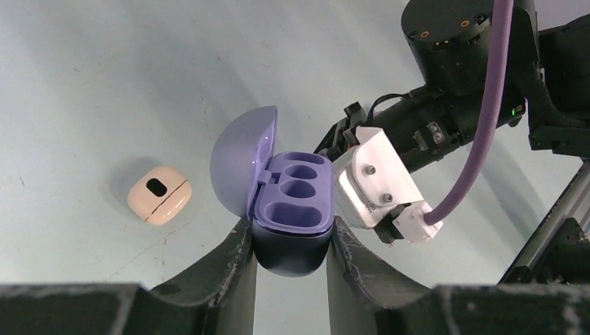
For this image, determine the depth of the cream case seen at (160, 194). Report lengths in centimeters. Just the number.
Answer: 31.8
For this image, determine the depth of the spot at (416, 163). Report lengths in centimeters. Just the number.
Answer: 27.7
For this image, determine the depth of the purple charging case seen at (298, 189). Report lengths in centimeters. Just the number.
Answer: 12.7
For this image, determine the depth of the spot at (33, 116). Report lengths in centimeters. Just the number.
Answer: 31.6
For this image, determine the depth of the spot at (549, 66). Report lengths in centimeters. Just the number.
Answer: 23.6
